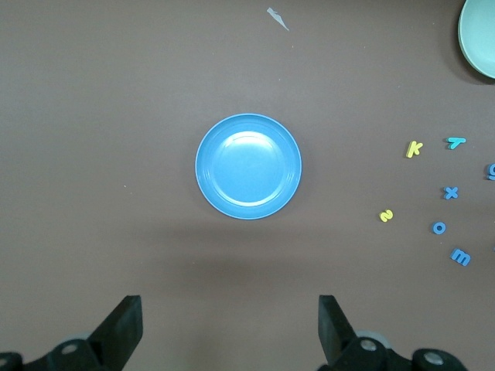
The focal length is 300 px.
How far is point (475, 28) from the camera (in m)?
0.56
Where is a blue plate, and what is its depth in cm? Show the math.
Location: (248, 156)
Opposite edges: (196, 166), (301, 166)
Apparent size = 301 - 196 = 105 px
Real size ~ 19.6 cm
Depth = focal length * real size / apparent size = 300 * 19.6 / 105 = 56.0 cm
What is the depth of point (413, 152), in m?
0.58
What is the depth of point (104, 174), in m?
0.58
